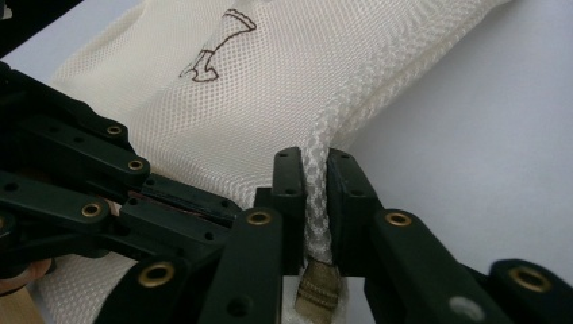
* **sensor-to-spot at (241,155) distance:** 190 mm
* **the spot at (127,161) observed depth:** 111 mm
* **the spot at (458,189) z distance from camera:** 142 mm
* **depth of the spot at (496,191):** 137 mm
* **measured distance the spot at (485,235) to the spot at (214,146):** 161 mm
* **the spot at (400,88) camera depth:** 139 mm
